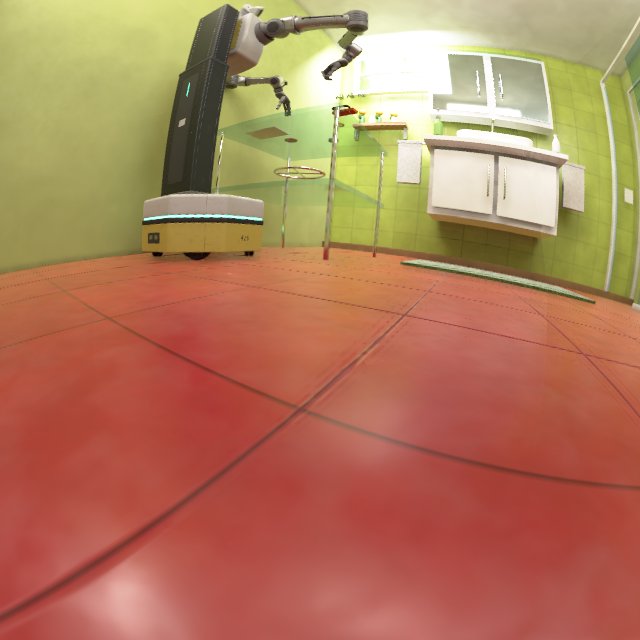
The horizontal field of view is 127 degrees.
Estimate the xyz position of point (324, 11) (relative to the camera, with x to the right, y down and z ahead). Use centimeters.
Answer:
(4.7, -322.8, 177.9)

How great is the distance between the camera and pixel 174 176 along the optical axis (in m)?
0.993

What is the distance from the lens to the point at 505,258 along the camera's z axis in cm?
245.0

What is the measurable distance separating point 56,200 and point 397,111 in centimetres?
323.6

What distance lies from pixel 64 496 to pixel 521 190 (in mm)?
2673

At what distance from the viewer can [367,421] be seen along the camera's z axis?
0.168 metres

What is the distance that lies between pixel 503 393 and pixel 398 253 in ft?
9.219

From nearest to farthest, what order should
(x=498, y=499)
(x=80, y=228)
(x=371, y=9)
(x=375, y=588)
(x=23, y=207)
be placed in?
(x=375, y=588) → (x=498, y=499) → (x=23, y=207) → (x=80, y=228) → (x=371, y=9)

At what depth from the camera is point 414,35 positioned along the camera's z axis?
2.003m

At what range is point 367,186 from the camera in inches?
116.92

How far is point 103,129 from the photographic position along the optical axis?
0.940 meters

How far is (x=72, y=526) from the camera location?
63 millimetres

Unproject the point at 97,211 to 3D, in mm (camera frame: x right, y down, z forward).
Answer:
(-1116, -544, 1078)

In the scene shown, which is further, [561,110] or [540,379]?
[561,110]

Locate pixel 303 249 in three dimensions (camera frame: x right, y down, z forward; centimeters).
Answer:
(-13.4, -57.1, 229.4)

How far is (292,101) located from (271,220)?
3.955 ft

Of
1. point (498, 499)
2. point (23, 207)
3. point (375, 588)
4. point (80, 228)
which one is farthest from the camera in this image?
point (80, 228)

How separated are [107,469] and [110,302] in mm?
380

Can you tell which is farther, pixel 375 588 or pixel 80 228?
pixel 80 228

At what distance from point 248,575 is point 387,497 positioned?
0.225 feet

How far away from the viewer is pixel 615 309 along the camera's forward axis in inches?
39.88

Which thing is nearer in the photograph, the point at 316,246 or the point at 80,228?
the point at 80,228

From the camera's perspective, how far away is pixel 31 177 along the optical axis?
27.75 inches
